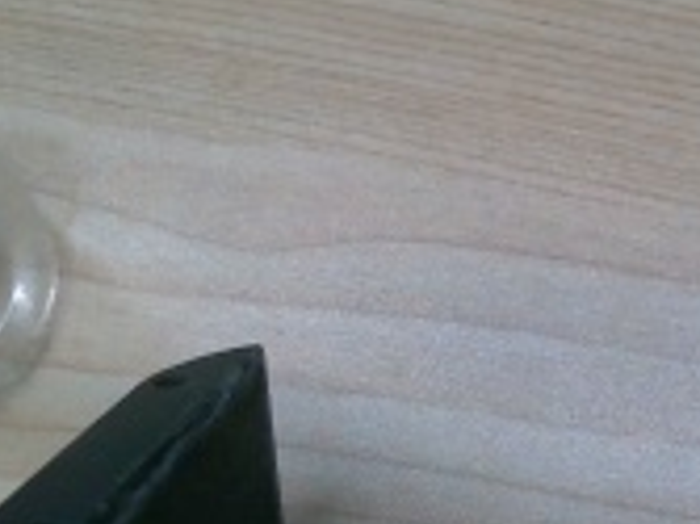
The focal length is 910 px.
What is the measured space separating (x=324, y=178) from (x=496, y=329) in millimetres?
34

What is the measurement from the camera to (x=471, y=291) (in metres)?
0.116

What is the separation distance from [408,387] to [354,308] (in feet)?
0.044

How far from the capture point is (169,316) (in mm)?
123

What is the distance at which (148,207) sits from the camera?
0.437 feet

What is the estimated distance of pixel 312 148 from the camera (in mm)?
134

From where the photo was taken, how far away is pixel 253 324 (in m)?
0.120

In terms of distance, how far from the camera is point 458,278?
0.117 m

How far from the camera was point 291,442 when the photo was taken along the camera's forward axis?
4.32 inches

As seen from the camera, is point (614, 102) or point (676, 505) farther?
point (614, 102)

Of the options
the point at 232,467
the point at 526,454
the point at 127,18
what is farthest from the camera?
the point at 127,18

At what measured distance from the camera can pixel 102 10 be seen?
157mm

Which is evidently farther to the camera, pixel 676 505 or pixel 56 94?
pixel 56 94

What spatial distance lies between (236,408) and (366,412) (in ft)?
0.102

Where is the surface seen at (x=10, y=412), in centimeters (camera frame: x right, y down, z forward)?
(-3.9, 1.8, 12.0)

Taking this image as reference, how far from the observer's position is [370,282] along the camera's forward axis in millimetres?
120

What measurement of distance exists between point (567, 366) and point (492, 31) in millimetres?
58

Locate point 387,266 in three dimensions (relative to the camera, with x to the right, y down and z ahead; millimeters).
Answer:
(5, 1, 121)

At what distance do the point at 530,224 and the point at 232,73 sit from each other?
0.172 ft

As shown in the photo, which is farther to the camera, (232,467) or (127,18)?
(127,18)

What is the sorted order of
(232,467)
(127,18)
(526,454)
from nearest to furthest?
(232,467) < (526,454) < (127,18)

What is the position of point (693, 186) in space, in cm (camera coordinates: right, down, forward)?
(4.6, -1.1, 11.8)
